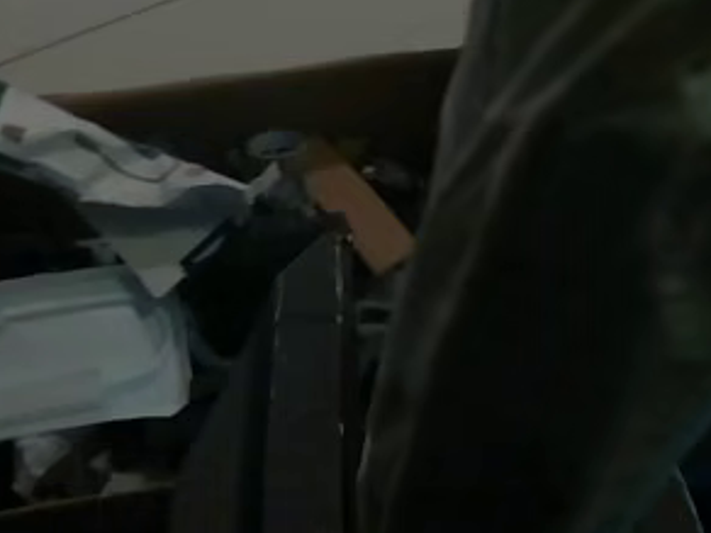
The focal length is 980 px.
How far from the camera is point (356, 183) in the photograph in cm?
70.7

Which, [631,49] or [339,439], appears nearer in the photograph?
[631,49]

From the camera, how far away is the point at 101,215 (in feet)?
2.133

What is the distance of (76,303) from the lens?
25.79 inches

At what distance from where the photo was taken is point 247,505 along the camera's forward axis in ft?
0.228

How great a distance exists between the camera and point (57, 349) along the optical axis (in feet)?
2.098

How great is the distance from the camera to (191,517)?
7.1 cm

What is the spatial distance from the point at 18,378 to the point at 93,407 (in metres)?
0.053

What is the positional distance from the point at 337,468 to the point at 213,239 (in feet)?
1.931

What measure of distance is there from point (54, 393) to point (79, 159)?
0.499ft

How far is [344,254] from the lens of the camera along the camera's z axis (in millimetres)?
95

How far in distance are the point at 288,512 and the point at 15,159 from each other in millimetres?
607

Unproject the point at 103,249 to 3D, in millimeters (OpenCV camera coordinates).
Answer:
(-195, -14, 750)

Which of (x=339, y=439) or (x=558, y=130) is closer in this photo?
(x=558, y=130)

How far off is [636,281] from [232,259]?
612 millimetres

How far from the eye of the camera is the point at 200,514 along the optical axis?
70 mm

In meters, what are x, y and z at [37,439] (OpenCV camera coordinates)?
(-0.201, 0.109, 0.623)

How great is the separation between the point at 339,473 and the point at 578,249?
27 mm

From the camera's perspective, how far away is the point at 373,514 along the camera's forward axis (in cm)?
6.4

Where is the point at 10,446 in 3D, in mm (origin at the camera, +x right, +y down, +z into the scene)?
(-225, 117, 641)
